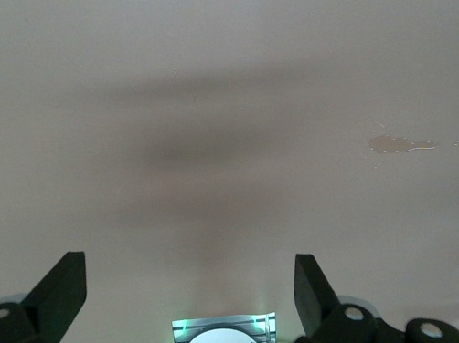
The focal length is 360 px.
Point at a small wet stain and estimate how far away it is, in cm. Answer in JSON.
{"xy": [382, 144], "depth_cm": 55.3}
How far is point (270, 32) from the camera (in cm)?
49.0
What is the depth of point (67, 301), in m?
0.132
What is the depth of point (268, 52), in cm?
49.9
